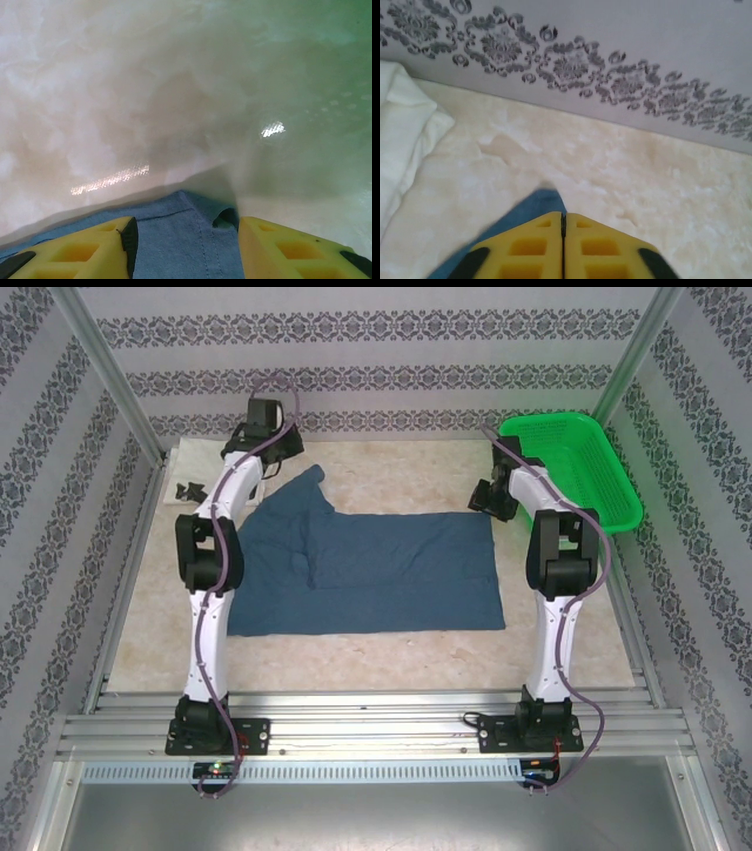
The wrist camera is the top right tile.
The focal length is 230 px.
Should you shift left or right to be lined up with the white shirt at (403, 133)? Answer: It's left for the white shirt at (403, 133).
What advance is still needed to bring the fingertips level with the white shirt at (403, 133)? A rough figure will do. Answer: 0.09 m more.
